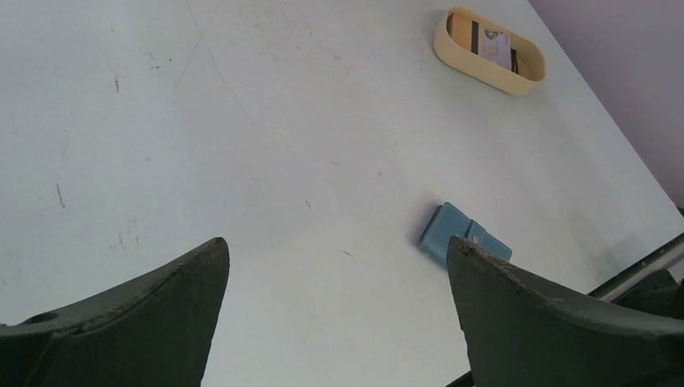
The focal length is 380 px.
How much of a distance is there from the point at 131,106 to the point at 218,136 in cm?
9.6

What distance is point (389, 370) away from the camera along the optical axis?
379 mm

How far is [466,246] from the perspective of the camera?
127 mm

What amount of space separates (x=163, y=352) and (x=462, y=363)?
39.0 cm

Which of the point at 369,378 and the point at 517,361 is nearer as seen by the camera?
the point at 517,361

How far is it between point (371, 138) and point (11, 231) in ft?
1.265

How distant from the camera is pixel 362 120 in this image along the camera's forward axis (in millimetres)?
501

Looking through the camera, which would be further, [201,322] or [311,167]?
[311,167]

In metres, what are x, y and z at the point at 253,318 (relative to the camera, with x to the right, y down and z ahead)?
(-0.085, 0.121, 0.359)

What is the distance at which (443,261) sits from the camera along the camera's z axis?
0.431 meters

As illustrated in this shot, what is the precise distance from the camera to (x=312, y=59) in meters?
0.518

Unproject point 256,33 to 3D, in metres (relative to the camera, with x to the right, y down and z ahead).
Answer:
(-0.115, -0.216, 0.506)

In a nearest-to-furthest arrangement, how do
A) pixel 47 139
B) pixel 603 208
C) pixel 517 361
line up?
pixel 517 361 < pixel 47 139 < pixel 603 208

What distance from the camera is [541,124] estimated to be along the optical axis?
619mm

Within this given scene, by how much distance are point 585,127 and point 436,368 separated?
1.687 feet

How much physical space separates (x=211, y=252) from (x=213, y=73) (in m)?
0.388

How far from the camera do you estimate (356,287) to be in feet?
1.328

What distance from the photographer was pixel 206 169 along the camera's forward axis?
406mm

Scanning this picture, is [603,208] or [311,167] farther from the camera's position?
[603,208]

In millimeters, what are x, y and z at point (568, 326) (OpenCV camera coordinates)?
(42, 25, 68)

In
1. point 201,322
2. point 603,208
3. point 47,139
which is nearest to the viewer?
point 201,322

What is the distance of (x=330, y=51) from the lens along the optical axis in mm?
536

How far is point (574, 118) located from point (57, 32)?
2.517ft
